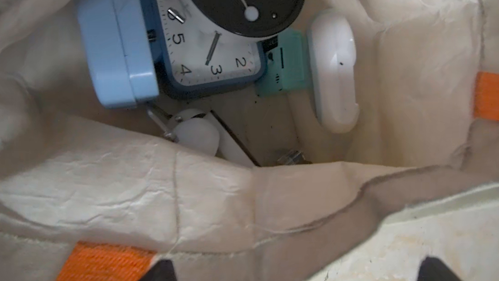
What distance lies between the bag near x=1, y=171 and the tips of the gripper, in centimetres?

17.1

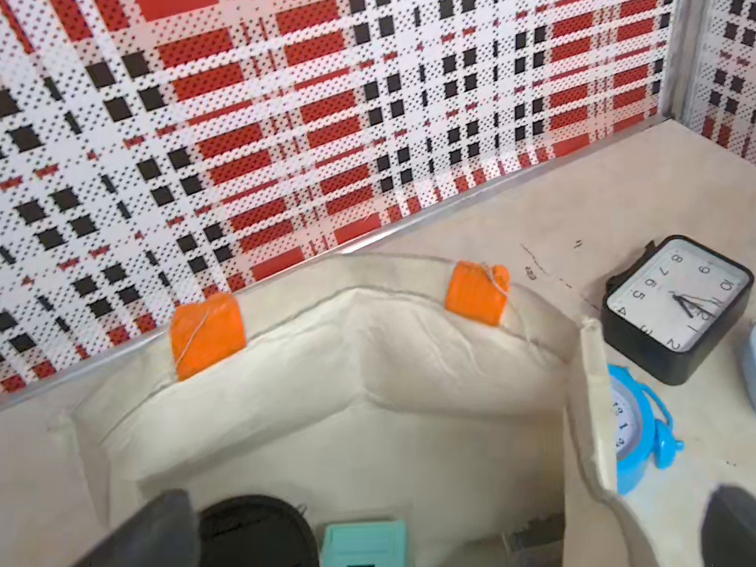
What distance lies between the small teal clock near x=643, y=435 and the tips of the gripper, in centimetres?

38.7

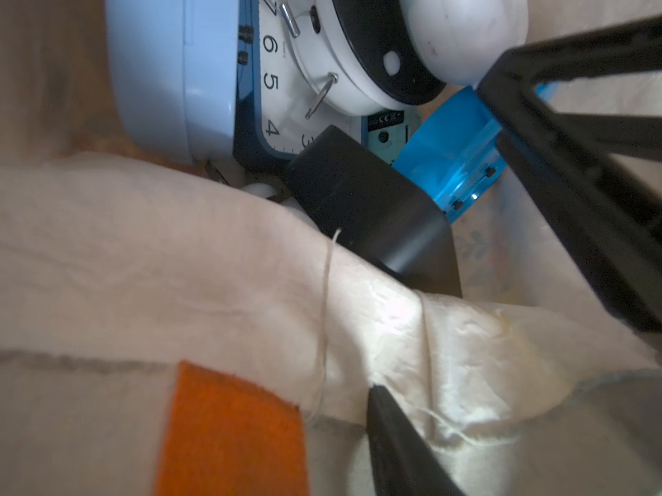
What distance lies between the orange strap near x=233, y=447 and the tips of the gripper, in centimetres?

3.6

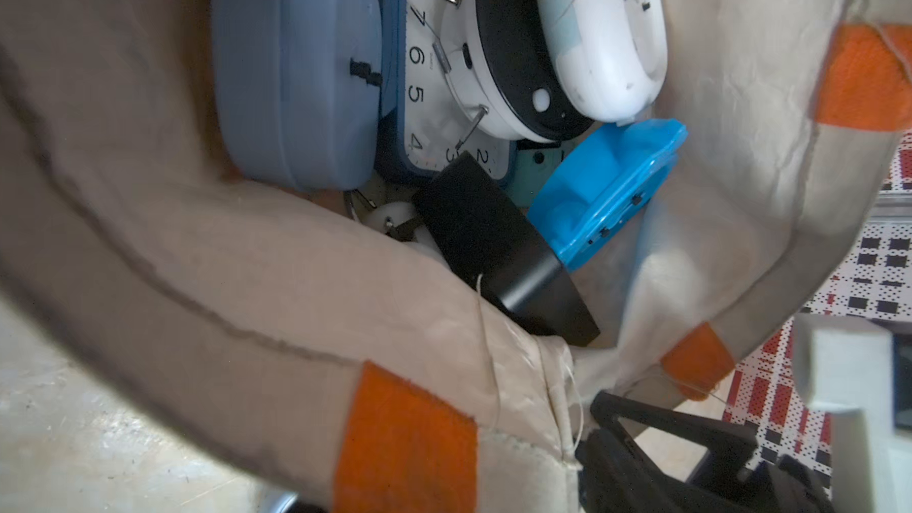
What distance lies between the orange strap near x=877, y=106 and the tips of the gripper, in centimetres?

22.4

